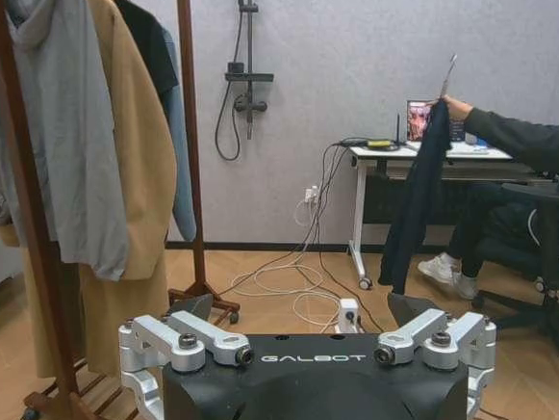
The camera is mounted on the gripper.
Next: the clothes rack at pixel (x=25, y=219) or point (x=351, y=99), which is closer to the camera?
the clothes rack at pixel (x=25, y=219)
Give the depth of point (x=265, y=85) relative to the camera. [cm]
around 227 cm
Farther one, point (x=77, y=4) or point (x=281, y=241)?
point (x=281, y=241)
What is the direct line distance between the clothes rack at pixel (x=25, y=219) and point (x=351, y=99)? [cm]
around 185 cm
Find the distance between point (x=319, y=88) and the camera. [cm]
around 227 cm
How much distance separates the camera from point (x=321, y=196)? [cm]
around 245 cm
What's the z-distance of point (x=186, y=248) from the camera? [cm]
around 255 cm
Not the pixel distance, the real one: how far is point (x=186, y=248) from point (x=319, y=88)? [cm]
around 134 cm
